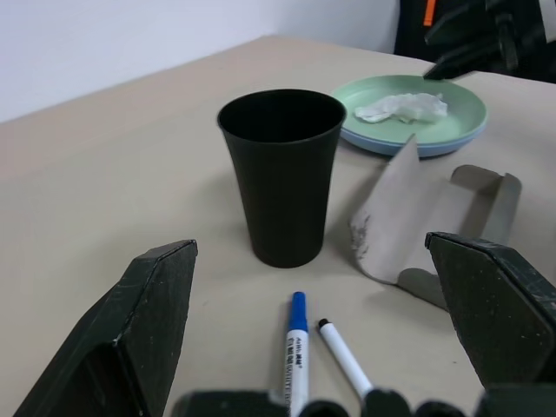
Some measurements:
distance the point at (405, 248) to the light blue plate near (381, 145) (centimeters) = 14.5
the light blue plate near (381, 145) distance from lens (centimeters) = 37.2
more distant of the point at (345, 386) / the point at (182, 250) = point at (345, 386)
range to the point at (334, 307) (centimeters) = 23.4
